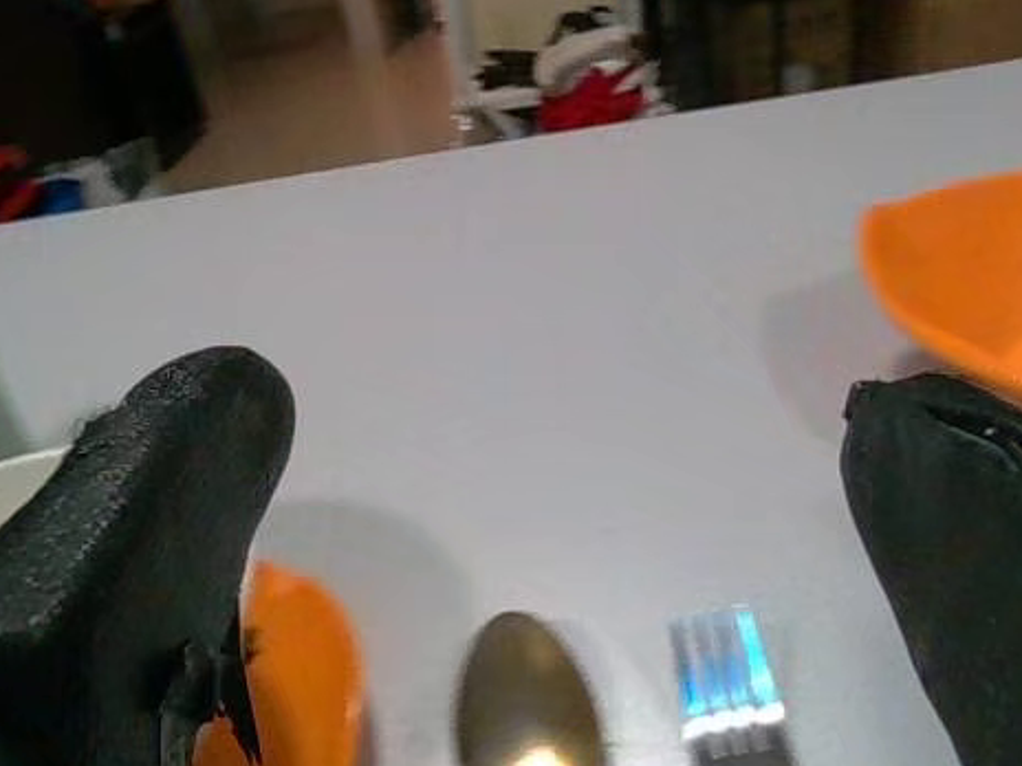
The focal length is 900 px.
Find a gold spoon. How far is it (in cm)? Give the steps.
Location: (531, 753)
Edge pixels: (459, 749), (597, 721)
Size in the image = sqrt((597 - 459)^2 + (749 - 721)^2) = 141 px
Physical size: about 4.0 cm
Distance = focal length * physical size / size in the image = 900 * 4.0 / 141 = 25.5 cm
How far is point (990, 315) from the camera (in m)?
0.367
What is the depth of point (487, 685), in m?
0.265
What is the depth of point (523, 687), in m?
0.262
